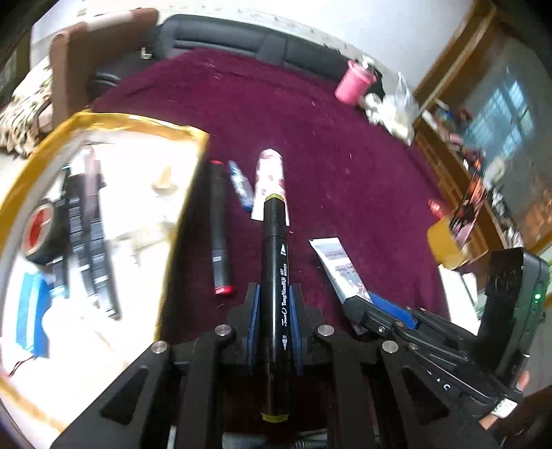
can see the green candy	no
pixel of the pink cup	354,83
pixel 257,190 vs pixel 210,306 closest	pixel 210,306
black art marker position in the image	274,276
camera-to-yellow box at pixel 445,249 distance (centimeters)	29.8
